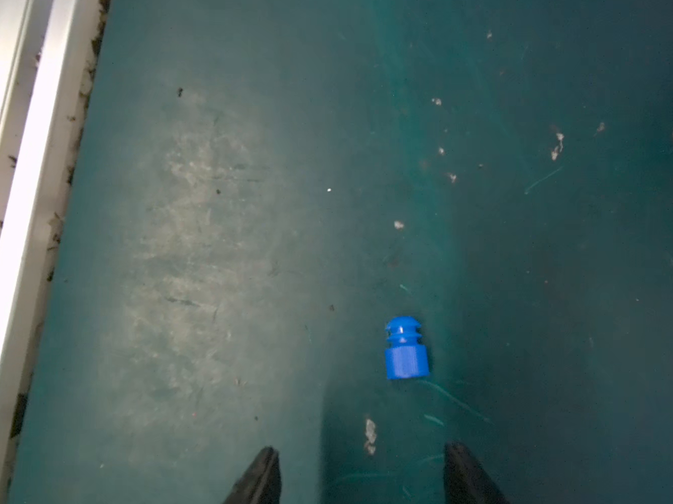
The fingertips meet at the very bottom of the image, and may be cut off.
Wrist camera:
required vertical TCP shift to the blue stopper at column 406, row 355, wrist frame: up 5 mm
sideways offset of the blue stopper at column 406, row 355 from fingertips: right 19 mm
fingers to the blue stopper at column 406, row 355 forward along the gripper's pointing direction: 40 mm
